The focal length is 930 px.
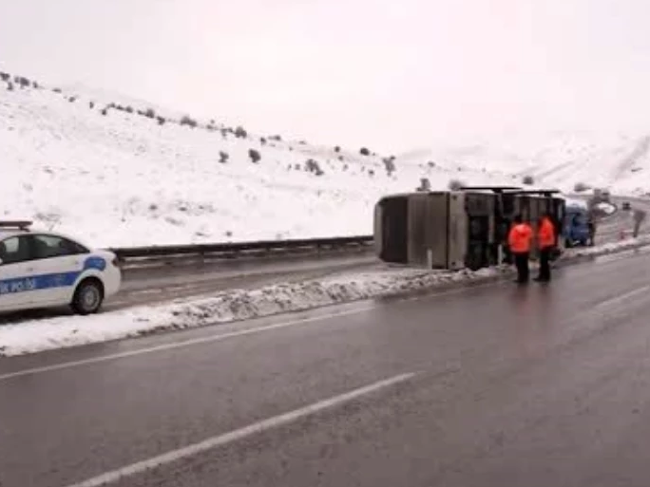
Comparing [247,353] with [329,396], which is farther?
[247,353]

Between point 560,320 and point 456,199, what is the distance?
10284 mm

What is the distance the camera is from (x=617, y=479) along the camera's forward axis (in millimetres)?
6258

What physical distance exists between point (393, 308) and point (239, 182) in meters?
32.2

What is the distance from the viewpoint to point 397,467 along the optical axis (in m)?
6.40

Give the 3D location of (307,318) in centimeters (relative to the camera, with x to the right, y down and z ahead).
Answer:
(-28, 118, 1457)

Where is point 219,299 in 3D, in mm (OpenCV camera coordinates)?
(-1757, 930, 15394)

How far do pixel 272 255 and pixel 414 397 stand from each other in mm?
22364

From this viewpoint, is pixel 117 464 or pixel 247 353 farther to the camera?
pixel 247 353

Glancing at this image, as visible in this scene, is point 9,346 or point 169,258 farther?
point 169,258

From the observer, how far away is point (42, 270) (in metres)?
14.2

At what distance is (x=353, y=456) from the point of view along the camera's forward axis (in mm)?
6667

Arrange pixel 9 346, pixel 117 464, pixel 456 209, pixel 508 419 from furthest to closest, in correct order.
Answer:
pixel 456 209
pixel 9 346
pixel 508 419
pixel 117 464

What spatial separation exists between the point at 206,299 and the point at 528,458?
31.5ft

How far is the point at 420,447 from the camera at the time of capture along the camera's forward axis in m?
6.94

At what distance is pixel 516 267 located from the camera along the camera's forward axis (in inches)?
938

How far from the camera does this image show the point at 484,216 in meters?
25.5

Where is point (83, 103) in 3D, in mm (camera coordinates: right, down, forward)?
(-14925, -8675, 57352)

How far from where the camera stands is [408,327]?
1362 cm

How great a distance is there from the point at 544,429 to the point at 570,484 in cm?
144

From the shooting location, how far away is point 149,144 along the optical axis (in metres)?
51.9

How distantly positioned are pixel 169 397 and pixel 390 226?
17.2m

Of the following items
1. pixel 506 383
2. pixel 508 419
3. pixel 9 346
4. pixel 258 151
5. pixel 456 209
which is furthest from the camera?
pixel 258 151
